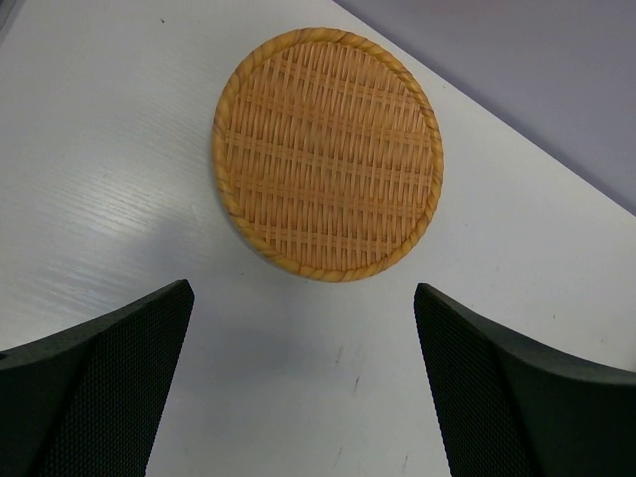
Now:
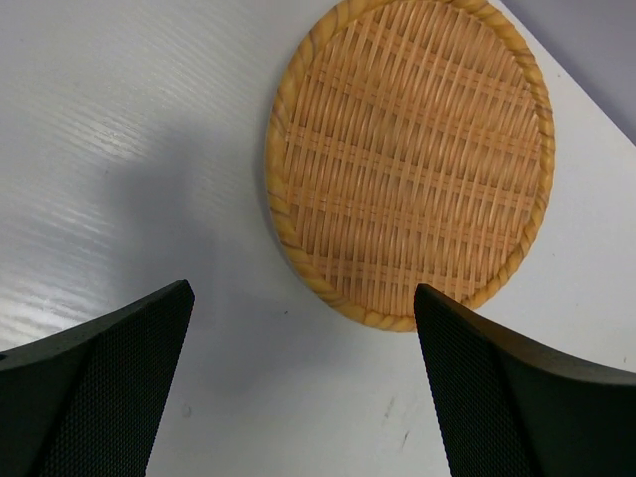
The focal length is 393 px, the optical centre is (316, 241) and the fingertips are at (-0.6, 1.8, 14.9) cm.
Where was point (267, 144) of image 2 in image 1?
[212, 144]
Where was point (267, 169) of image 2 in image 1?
[213, 161]
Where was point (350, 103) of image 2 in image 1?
[273, 115]
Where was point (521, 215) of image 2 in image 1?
[423, 190]
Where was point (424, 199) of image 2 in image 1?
[342, 182]
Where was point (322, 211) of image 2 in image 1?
[259, 192]
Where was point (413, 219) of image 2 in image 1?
[335, 198]
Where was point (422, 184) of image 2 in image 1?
[339, 171]
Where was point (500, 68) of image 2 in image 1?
[387, 83]
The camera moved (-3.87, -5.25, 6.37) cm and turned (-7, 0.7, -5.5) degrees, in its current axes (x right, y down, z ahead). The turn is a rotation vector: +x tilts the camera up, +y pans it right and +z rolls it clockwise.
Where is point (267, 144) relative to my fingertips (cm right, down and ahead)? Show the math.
In image 1: (212, 144)
Lens distortion: small
Corrected for the turn = (212, 144) rotated by (7, -0.7, 5.5) degrees = (215, 80)
Shift in y = 80 - 144 = -64 px
Pixels from centre = 80 - 241 = -161 px
Depth = (focal length · move down - pixels from centre · move ahead) / shift = (393 · (-5.25) - (-161) · 6.37) / (-64) = (-2063.25 - (-1025.57)) / (-64) = -1037.68 / (-64) = 16.2 cm
Right of the camera = (x - centre x) · depth / focal length = (267 - 316) · 16.2 / 393 = -2.0 cm
Down from the camera = (y - centre y) · depth / focal length = (144 - 241) · 16.2 / 393 = -4.0 cm
From the fingertips = (right, down, depth) - fingertips = (-2.0, -4.0, 16.2) - (-0.6, 1.8, 14.9) = (-1.4, -5.8, 1.3) cm
Between the fingers? no
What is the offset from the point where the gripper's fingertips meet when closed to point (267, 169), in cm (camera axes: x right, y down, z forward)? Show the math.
In image 1: (213, 161)
Lens distortion: small
Corrected for the turn = (213, 161) rotated by (7, -0.7, 5.5) degrees = (215, 99)
Shift in y = 99 - 169 = -70 px
Pixels from centre = 99 - 241 = -142 px
Depth = (focal length · move down - pixels from centre · move ahead) / shift = (393 · (-5.25) - (-142) · 6.37) / (-70) = (-2063.25 - (-904.54)) / (-70) = -1158.71 / (-70) = 16.6 cm
Right of the camera = (x - centre x) · depth / focal length = (267 - 316) · 16.6 / 393 = -2.1 cm
Down from the camera = (y - centre y) · depth / focal length = (169 - 241) · 16.6 / 393 = -3.0 cm
From the fingertips = (right, down, depth) - fingertips = (-2.1, -3.0, 16.6) - (-0.6, 1.8, 14.9) = (-1.5, -4.8, 1.7) cm
Between the fingers? no
